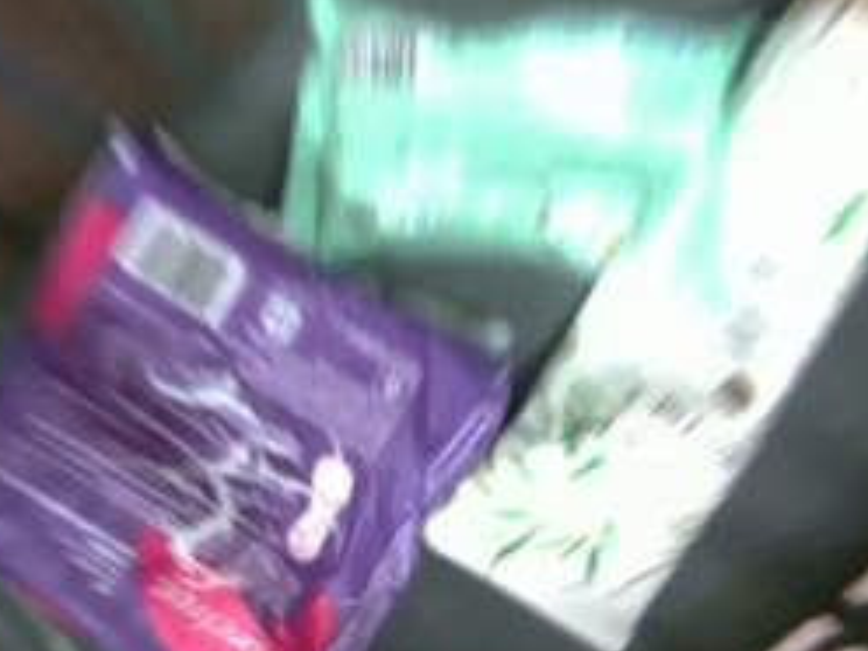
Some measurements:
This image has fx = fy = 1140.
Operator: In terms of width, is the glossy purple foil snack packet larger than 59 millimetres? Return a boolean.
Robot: true
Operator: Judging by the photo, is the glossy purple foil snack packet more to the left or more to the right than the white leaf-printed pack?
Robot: left
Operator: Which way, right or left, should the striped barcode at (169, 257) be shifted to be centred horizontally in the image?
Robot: right
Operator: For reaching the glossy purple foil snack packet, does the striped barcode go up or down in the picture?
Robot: down
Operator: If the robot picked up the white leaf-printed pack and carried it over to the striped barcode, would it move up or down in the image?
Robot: up
